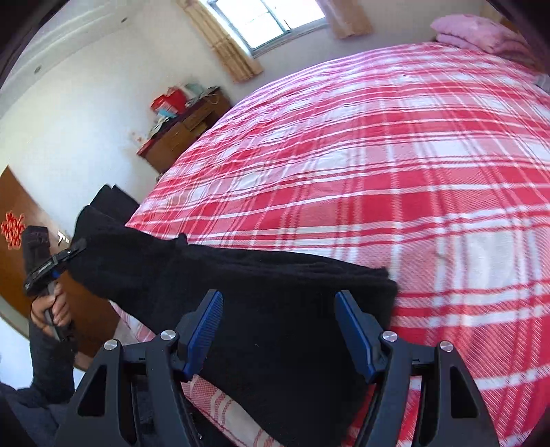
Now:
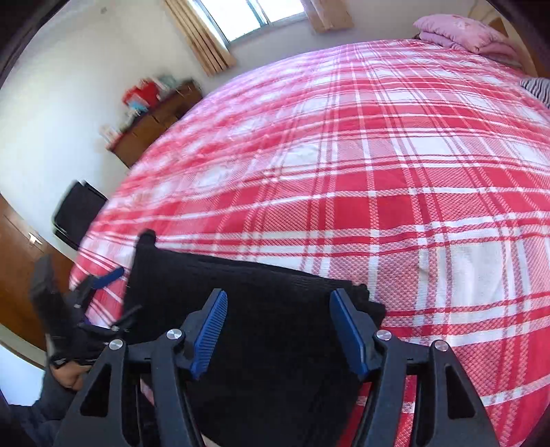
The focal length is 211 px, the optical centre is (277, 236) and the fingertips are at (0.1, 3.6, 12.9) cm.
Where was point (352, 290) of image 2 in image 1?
[377, 274]
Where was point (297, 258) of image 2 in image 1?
[327, 249]
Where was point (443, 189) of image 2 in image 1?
[460, 186]
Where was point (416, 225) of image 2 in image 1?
[435, 217]
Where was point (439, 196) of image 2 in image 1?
[456, 192]
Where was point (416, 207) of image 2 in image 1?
[435, 202]
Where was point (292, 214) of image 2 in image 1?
[324, 211]
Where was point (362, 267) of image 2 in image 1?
[387, 254]
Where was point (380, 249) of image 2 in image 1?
[402, 238]
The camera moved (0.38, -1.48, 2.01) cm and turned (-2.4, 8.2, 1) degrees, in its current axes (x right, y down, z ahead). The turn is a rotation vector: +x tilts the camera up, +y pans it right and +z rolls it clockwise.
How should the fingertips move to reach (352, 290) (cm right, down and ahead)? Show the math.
Match in image 1: (377, 274)
Lens distortion: small
Corrected for the turn = (377, 274) rotated by (2.4, -8.2, -1) degrees = (342, 262)
Disparity in y = 262 - 290 = -28 px
Pixels from centre = 262 - 236 = 26 px
Depth = (focal length * move down - pixels from centre * move ahead) / disparity = (211 * (-1.48) - 26 * 2.01) / (-28) = (-312.28 - 52.26) / (-28) = -364.54 / (-28) = 13.0 cm
Right of the camera ≈ 4.9 cm
Down from the camera ≈ 3.6 cm
From the fingertips = (right, down, depth) - fingertips = (4.9, 3.6, 13.0) - (0.1, 3.6, 12.9) = (4.8, 0.0, 0.1) cm
Between the fingers? maybe
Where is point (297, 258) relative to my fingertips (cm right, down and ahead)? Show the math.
Match in image 1: (327, 249)
Lens distortion: small
Corrected for the turn = (327, 249) rotated by (2.4, -8.2, -1) degrees = (296, 239)
Disparity in y = 239 - 258 = -19 px
Pixels from centre = 239 - 236 = 3 px
Depth = (focal length * move down - pixels from centre * move ahead) / disparity = (211 * (-1.48) - 3 * 2.01) / (-19) = (-312.28 - 6.03) / (-19) = -318.31 / (-19) = 16.8 cm
Right of the camera = (x - centre x) * depth / focal length = (297 - 277) * 16.8 / 211 = 1.6 cm
Down from the camera = (y - centre y) * depth / focal length = (258 - 236) * 16.8 / 211 = 1.8 cm
From the fingertips = (right, down, depth) - fingertips = (1.6, 1.8, 16.8) - (0.1, 3.6, 12.9) = (1.5, -1.8, 3.9) cm
Between the fingers? no
